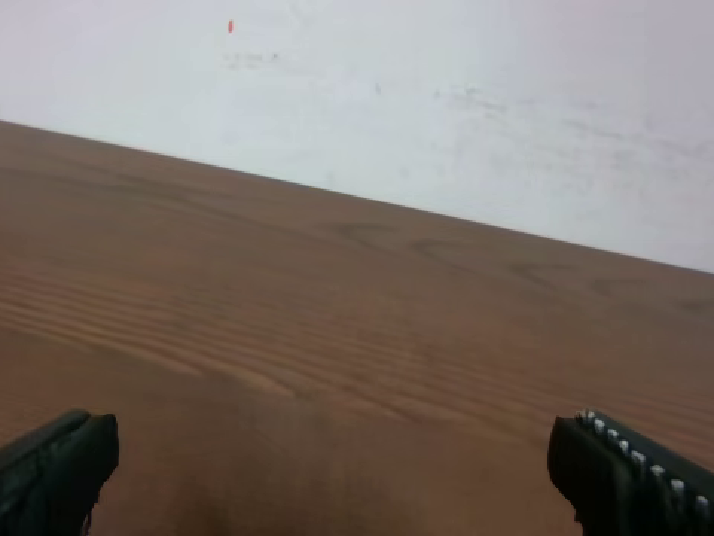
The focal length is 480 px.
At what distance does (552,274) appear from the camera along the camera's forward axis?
1.781 feet

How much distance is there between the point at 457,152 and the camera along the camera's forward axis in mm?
576

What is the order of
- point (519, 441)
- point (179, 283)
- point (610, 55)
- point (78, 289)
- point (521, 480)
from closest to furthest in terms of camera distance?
point (521, 480) < point (519, 441) < point (78, 289) < point (179, 283) < point (610, 55)

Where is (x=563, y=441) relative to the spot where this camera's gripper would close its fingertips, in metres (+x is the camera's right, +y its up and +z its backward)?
(0.048, -0.002, -0.007)

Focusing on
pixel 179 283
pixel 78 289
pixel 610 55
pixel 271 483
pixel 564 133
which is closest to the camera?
pixel 271 483

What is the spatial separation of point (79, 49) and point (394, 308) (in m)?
0.469

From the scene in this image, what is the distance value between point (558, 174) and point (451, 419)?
14.70 inches

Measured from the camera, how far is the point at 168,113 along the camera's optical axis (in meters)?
0.571

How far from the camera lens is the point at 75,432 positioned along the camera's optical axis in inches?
3.37

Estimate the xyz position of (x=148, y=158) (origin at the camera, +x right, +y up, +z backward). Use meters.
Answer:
(-0.256, 0.134, -0.580)

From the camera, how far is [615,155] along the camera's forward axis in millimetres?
568

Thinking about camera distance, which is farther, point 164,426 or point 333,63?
point 333,63

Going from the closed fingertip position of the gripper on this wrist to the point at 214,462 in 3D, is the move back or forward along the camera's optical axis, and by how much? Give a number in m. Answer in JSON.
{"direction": "forward", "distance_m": 0.171}

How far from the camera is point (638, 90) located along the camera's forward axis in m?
0.533

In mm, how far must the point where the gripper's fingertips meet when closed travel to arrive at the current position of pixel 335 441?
212

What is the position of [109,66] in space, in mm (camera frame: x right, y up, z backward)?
(-288, 234, -546)

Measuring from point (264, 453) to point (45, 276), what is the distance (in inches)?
9.12

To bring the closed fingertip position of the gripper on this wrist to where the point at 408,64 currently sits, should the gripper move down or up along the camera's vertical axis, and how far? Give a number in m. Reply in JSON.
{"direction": "up", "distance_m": 0.256}

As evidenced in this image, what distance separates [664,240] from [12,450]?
27.57 inches

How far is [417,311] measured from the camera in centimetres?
42.8

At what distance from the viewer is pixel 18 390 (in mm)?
275

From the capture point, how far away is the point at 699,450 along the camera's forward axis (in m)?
0.356

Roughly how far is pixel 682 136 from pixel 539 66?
0.607 feet

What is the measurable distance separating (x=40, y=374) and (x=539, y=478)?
1.037 ft

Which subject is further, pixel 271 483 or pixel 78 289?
pixel 78 289

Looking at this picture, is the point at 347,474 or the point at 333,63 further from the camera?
the point at 333,63

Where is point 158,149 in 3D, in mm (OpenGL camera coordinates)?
(-248, 148, -592)
